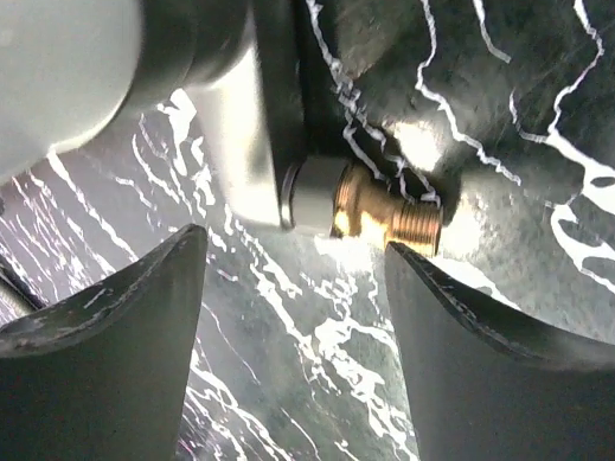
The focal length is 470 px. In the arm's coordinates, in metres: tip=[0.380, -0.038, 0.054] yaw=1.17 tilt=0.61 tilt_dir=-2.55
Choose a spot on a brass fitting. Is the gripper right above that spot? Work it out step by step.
Brass fitting: at (369, 215)
Where the gripper would land: (309, 222)
Error right in the picture ≈ 0.017 m
Error up in the picture ≈ 0.002 m
Picture right, in the arm's axes = (cos(yaw), sin(yaw)) = (cos(1.17), sin(1.17)) = (0.390, 0.921)
Picture up, in the arm's axes = (-sin(yaw), cos(yaw)) = (-0.921, 0.390)
Move = error right * picture right + error up * picture up = 0.017 * (0.390, 0.921) + 0.002 * (-0.921, 0.390) = (0.005, 0.016) m
New position = tip + move = (0.380, -0.038) + (0.005, 0.016) = (0.385, -0.022) m
Length of the move = sqrt(0.005^2 + 0.016^2) = 0.017 m
Lined up (within 0.02 m)? 0.017 < 0.02, so yes
